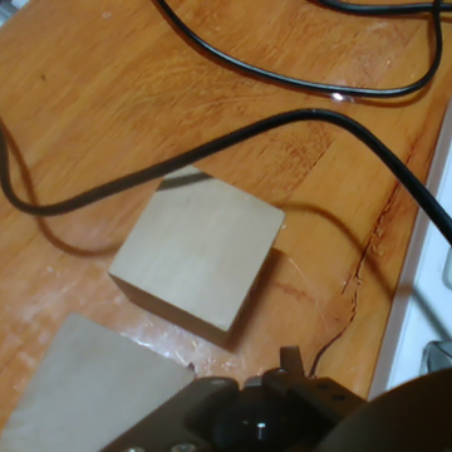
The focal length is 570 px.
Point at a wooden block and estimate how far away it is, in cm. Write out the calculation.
Pixel: (197, 246)
Edge pixels: (138, 222), (254, 280)
Span in the image = √((254 − 138)² + (280 − 222)²) = 130 px
Actual span ≈ 4.7 cm
Depth = focal length × actual span ÷ span in the image = 570 × 4.7 ÷ 130 = 20.6 cm
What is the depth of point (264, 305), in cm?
25.2
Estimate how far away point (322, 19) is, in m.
0.30
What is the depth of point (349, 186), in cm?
27.4
